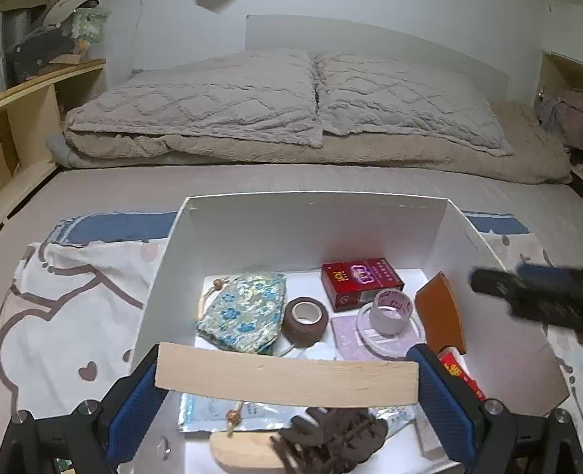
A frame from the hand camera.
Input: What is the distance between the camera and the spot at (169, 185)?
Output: About 0.559 m
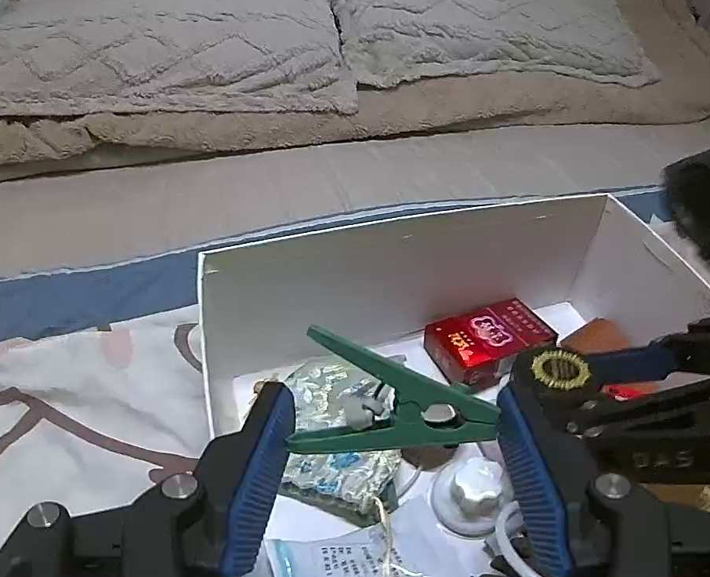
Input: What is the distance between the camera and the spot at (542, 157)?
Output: About 0.659 m
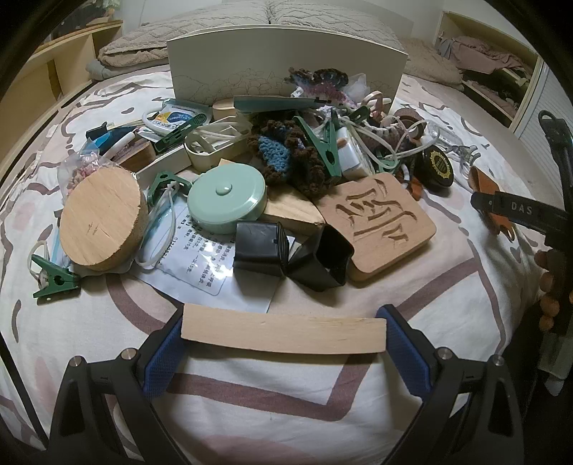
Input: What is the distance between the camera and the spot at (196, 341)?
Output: About 0.086 m
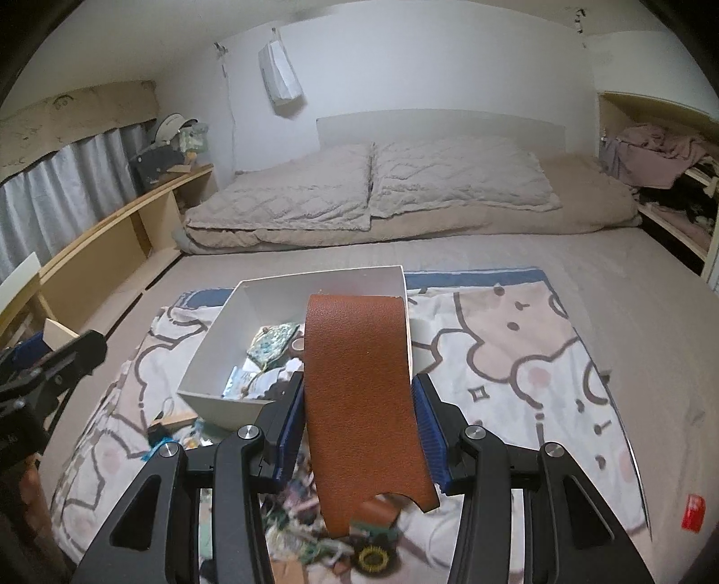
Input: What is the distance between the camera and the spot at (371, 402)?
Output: About 0.103 m
